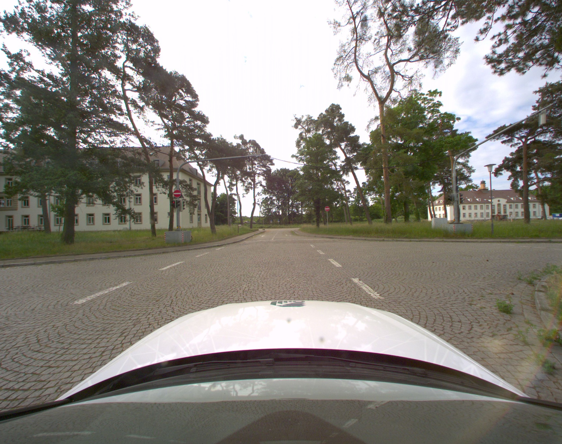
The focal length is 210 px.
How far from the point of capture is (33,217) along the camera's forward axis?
39200mm

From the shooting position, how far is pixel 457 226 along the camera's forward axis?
16.2m

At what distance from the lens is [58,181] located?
1107 cm

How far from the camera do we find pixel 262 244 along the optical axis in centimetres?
1536

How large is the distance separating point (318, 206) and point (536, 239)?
20.4m

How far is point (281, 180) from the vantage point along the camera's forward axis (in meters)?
43.7

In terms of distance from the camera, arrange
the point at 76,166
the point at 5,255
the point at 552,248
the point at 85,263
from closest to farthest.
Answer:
the point at 85,263, the point at 552,248, the point at 5,255, the point at 76,166

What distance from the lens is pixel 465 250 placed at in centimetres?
993

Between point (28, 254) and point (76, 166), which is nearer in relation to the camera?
point (28, 254)

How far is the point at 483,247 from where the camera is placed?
1100 centimetres

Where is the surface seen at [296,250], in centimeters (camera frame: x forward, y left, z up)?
(1111, -62, -157)

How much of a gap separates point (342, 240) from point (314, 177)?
15.2 meters

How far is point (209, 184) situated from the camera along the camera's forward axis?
176 feet

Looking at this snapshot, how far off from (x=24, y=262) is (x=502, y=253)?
2099 centimetres

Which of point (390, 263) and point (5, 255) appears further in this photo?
point (5, 255)

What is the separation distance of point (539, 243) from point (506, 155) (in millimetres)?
21315

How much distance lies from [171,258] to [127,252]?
4816 mm

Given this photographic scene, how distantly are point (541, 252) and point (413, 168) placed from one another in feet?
60.6

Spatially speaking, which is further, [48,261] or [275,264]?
[48,261]

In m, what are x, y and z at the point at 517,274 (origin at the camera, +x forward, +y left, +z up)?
(5.65, -6.26, -1.43)

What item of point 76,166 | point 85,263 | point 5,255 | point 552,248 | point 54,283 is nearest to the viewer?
point 54,283

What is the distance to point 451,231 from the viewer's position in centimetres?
1639

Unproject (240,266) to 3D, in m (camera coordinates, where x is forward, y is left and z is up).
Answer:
(7.44, 1.58, -1.59)
